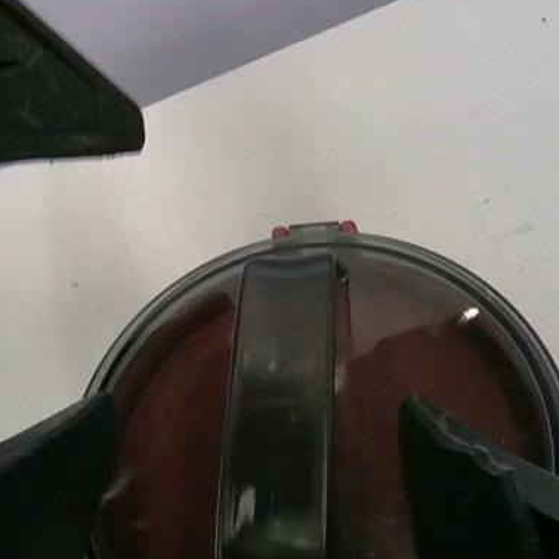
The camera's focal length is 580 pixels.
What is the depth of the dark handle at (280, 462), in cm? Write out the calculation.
Physical span ≈ 2.3 cm
Edge pixels: (222, 463), (330, 462)
Span in the image = √((330 − 222)² + (463 − 462)²) = 108 px
Depth = focal length × physical span / span in the image = 580 × 2.3 / 108 = 12.4 cm
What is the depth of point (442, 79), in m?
0.430
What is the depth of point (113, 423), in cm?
15.2
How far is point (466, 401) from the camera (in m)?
0.167
